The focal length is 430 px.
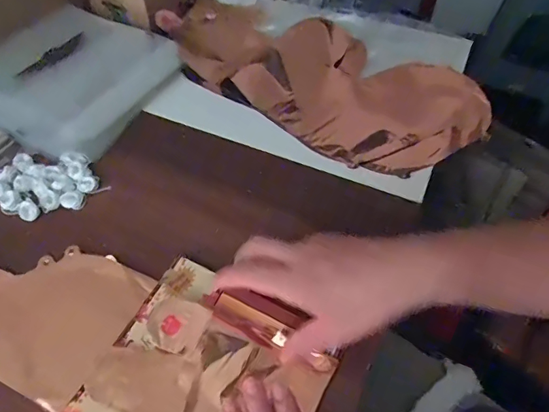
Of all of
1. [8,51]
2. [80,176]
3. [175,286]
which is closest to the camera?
[175,286]

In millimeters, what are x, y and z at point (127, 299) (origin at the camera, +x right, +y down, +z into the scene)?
(-127, 80, 365)

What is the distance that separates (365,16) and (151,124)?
0.398 m

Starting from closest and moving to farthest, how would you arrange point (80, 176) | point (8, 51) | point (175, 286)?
point (175, 286) < point (80, 176) < point (8, 51)

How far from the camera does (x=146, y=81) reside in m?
0.544

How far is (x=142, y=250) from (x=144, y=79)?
10.12 inches

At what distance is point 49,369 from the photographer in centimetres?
33.1

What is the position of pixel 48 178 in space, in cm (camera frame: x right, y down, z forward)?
(-24.1, -2.9, 44.3)

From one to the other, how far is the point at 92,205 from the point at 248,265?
0.205 m

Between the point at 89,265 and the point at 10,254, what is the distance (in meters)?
0.083

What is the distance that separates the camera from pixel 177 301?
1.167 ft

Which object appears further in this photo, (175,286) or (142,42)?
(142,42)

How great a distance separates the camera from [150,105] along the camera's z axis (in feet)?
1.742

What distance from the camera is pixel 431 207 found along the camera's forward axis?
0.456 meters

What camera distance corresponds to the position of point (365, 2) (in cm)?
65.7

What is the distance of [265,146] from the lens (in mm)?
492

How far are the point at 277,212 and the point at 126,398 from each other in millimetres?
207

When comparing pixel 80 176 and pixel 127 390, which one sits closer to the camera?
pixel 127 390

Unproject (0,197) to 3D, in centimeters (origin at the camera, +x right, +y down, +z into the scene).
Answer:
(-28.4, -0.8, 43.0)

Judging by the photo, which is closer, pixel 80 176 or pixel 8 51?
pixel 80 176

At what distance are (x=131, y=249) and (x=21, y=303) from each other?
0.331 ft

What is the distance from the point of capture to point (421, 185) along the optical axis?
469mm

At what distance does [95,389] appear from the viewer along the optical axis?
31.9cm
